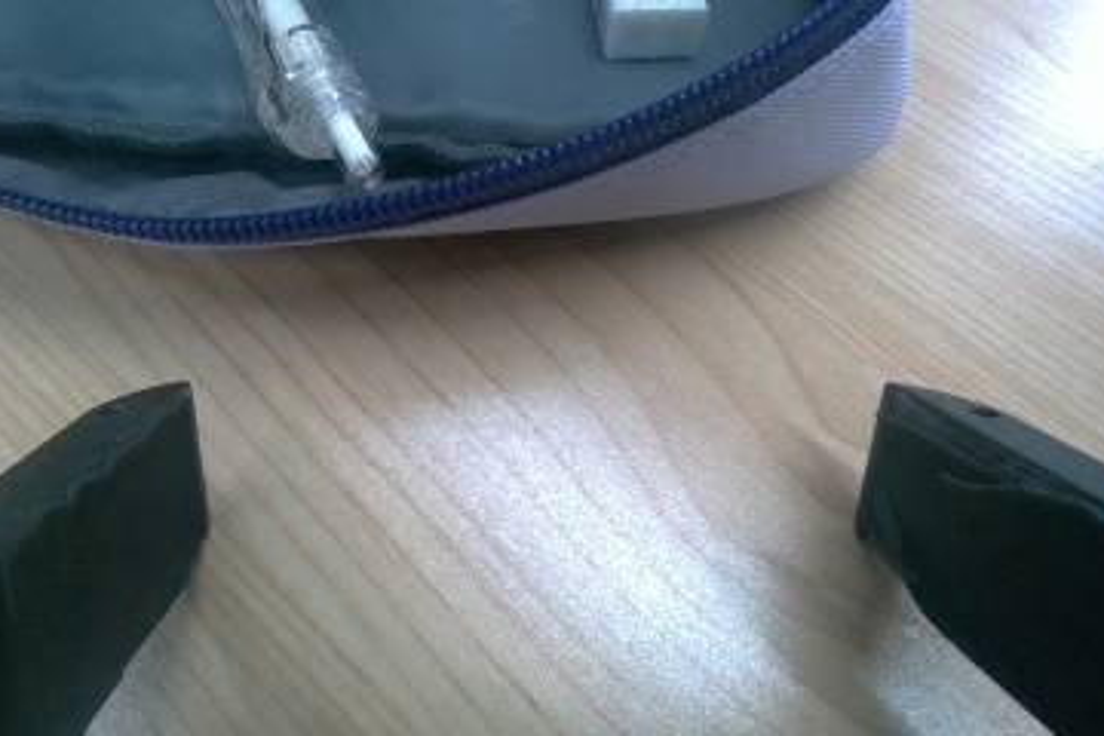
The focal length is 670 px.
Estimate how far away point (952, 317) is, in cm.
11.1
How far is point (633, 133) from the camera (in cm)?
8.4
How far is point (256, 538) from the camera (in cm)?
9.6
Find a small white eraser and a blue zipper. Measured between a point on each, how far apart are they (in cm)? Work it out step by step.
Small white eraser: at (654, 38), depth: about 12.4 cm
Blue zipper: at (565, 161), depth: about 8.5 cm
Offset across the image: about 4.2 cm
Depth offset = 12.4 - 8.5 = 3.9 cm
Distance = sqrt(offset across the image^2 + depth offset^2) = sqrt(4.2^2 + 3.9^2) = 5.7 cm
